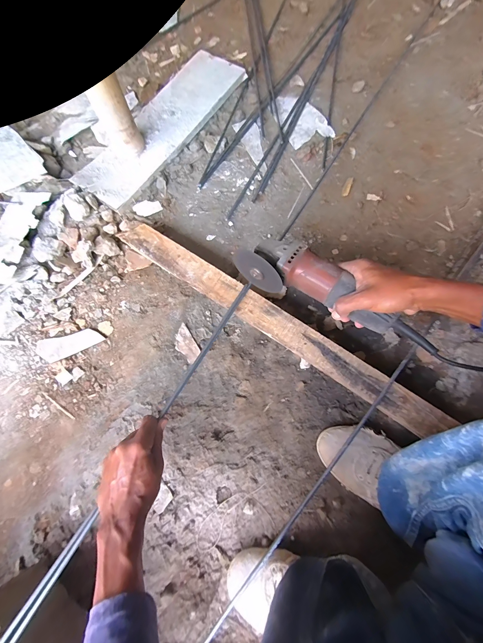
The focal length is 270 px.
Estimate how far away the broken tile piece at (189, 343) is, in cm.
54.8
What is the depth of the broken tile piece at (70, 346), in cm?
54.7
